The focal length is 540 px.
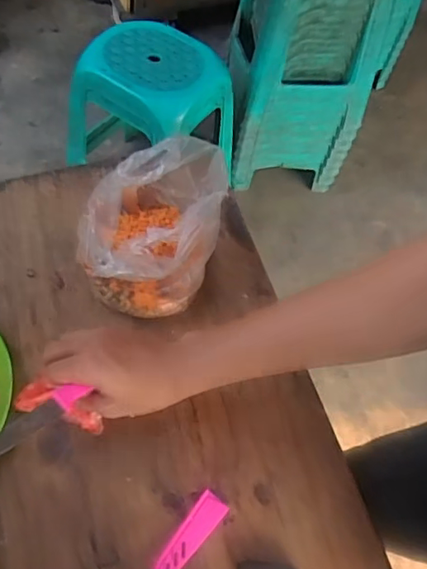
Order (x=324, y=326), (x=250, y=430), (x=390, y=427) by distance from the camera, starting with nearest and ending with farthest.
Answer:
(x=324, y=326), (x=250, y=430), (x=390, y=427)

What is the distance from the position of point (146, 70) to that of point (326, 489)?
3.762 feet

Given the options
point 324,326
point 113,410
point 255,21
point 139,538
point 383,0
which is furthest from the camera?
point 255,21

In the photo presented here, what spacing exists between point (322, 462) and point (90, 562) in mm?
242

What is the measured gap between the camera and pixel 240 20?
68.16 inches

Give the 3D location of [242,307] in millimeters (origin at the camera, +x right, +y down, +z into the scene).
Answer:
(32, 25, 651)

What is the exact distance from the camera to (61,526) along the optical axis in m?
0.523

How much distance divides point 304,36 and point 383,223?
2.366 ft

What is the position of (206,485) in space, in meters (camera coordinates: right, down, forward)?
(-0.009, 0.194, 0.556)

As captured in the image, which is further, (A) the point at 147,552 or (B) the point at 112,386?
(A) the point at 147,552

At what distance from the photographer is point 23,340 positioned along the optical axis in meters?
0.610

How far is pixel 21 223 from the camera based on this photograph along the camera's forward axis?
2.307 feet

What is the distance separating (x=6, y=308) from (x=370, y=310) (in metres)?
0.427

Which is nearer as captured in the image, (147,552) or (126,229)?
(147,552)

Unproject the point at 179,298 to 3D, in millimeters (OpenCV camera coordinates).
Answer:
(-40, 14, 616)

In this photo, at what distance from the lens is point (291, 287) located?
1778mm

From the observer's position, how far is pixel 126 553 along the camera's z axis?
52.4 centimetres

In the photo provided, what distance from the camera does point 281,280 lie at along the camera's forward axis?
178.6cm

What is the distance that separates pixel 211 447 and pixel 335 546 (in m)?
0.140

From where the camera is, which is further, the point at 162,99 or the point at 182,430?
the point at 162,99

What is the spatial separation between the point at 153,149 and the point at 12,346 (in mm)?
274

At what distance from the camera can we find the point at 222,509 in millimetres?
544

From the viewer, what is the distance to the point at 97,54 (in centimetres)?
141.0
